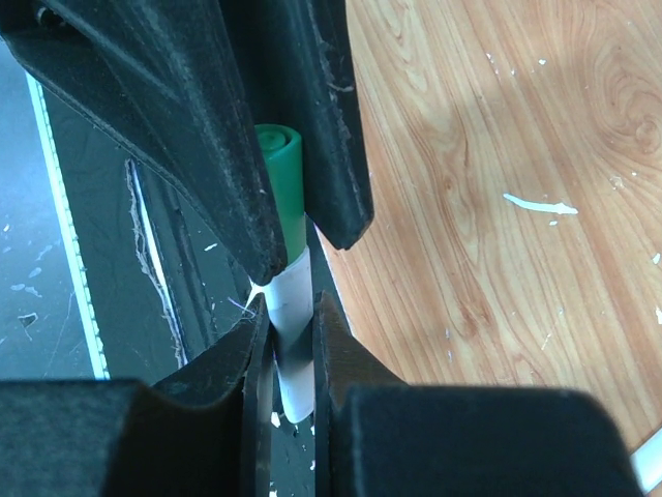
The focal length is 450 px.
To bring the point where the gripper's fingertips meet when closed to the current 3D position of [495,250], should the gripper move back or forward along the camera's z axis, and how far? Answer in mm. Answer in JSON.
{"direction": "forward", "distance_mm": 74}

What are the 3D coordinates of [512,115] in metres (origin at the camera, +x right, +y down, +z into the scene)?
(0.092, -0.067, 0.227)

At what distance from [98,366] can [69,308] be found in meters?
0.043

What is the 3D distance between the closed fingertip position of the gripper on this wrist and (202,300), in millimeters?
129

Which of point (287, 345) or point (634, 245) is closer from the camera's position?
point (287, 345)

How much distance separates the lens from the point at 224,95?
67mm

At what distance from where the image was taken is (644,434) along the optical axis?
20.0 cm

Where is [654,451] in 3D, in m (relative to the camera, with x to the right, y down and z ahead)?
(0.137, 0.086, 0.193)

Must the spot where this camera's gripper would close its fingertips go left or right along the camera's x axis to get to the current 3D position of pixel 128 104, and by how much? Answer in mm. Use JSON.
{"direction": "left", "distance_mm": 32}

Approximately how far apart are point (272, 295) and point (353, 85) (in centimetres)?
5.3

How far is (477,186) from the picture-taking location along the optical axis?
22.8cm

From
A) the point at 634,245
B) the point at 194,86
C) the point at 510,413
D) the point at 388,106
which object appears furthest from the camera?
the point at 388,106

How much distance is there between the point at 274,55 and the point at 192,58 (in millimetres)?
21

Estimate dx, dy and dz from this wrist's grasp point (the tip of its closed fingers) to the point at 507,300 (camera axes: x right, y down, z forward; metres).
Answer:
(0.097, 0.007, 0.070)

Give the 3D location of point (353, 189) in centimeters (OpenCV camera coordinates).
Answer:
(0.4, -1.1, 8.4)

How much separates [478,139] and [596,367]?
12.2 centimetres

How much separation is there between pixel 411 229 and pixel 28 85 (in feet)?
0.946

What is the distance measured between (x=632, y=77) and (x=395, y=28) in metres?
0.119

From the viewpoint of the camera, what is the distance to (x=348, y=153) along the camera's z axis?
81 mm

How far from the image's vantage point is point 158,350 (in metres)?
0.261

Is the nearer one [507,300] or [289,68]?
[289,68]

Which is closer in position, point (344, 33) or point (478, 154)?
point (344, 33)

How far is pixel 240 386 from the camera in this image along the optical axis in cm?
7.5

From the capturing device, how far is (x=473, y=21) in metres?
0.236

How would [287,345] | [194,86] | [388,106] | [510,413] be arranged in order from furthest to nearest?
[388,106] > [287,345] > [194,86] > [510,413]

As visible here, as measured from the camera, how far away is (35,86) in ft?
1.002

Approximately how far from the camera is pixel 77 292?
0.279 m
